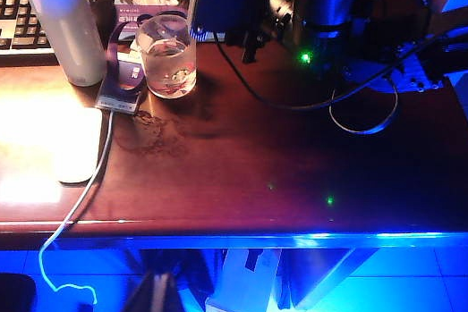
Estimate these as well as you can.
Operator: Next: overall length of the cup.
Robot: 11.6 cm.
Operator: Width across the cup, please.
Robot: 7.1 cm.
Operator: What's the camera depth reading for the thermos?
Robot: 49.1 cm.
